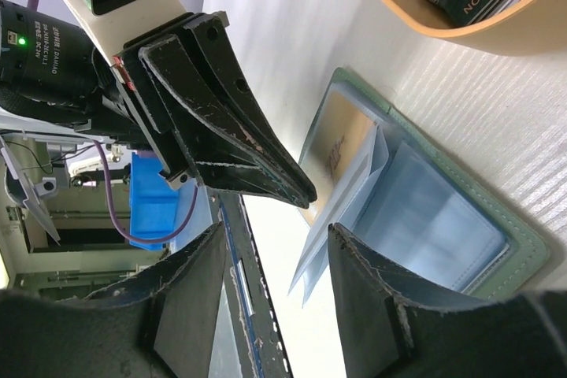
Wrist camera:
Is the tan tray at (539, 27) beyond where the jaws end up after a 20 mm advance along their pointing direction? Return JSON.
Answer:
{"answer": false}
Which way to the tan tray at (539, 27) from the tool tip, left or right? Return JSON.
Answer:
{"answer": "right"}
